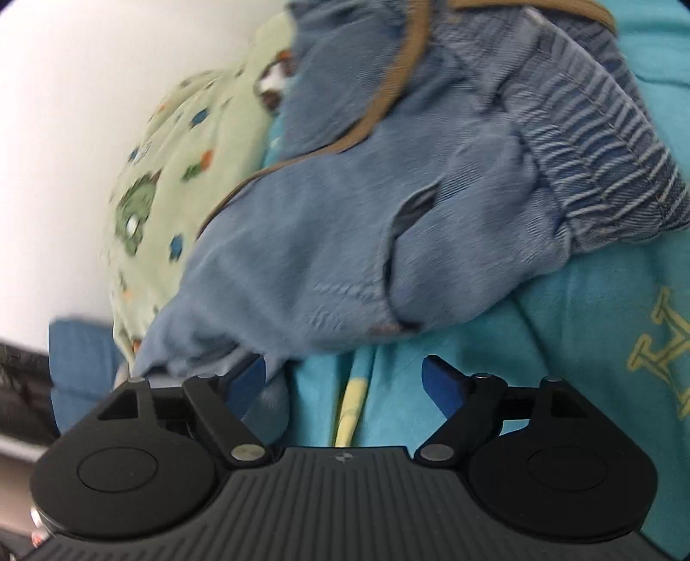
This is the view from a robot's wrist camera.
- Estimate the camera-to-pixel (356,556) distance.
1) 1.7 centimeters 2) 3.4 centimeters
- 2) 3.4 centimeters
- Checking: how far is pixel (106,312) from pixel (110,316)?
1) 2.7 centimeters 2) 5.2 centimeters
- 1) 2.7 centimeters
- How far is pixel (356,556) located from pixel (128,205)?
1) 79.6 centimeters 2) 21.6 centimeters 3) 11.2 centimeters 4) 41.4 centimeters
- 1) 79.6 centimeters
